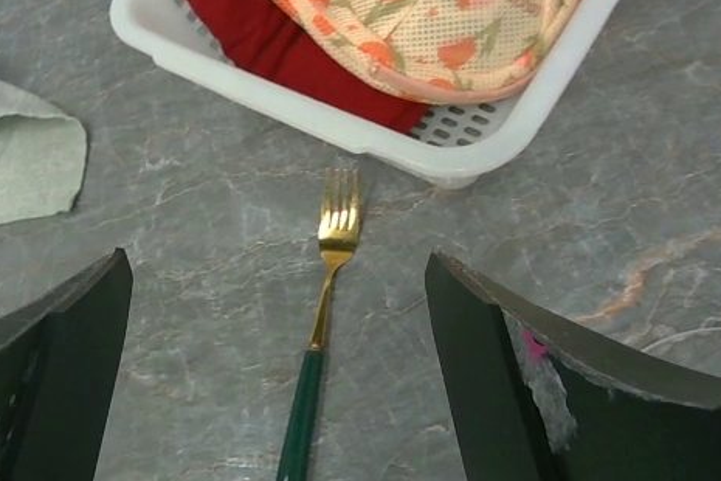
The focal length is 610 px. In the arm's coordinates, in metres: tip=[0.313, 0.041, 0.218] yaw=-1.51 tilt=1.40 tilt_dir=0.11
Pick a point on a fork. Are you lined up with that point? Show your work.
Fork: pixel (341, 199)
Where the gripper would land if lowered vertically: (396, 411)
Gap right in the image ≈ -0.021 m
Gap up in the image ≈ 0.127 m
Image right, in the arm's axes = (cos(yaw), sin(yaw)) = (cos(-1.51), sin(-1.51)) = (0.061, -0.998)
Image up, in the arm's axes = (-sin(yaw), cos(yaw)) = (0.998, 0.061)
Move = gap right × image right + gap up × image up = -0.021 × (0.061, -0.998) + 0.127 × (0.998, 0.061) = (0.125, 0.029) m
New position = tip + move = (0.313, 0.041) + (0.125, 0.029) = (0.438, 0.070) m
Length of the move = √(0.125² + 0.029²) = 0.128 m
Lined up (within 0.02 m)? 0.128 ≥ 0.02, so no
